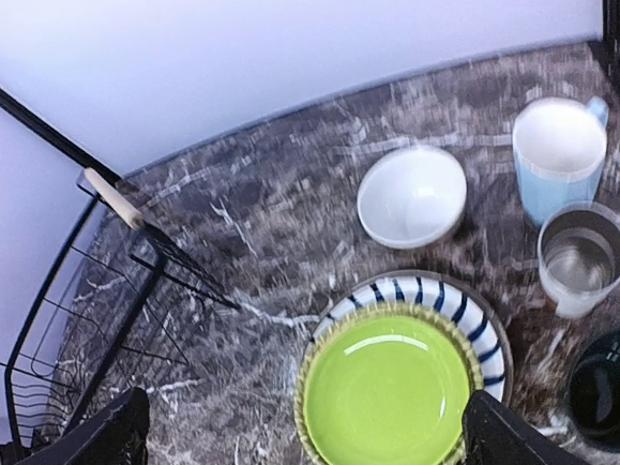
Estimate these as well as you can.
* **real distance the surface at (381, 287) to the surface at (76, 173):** 902 mm
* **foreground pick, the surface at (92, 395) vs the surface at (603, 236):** The surface at (603, 236)
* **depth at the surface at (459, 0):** 420 mm
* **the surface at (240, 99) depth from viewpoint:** 658 mm
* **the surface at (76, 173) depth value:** 864 mm
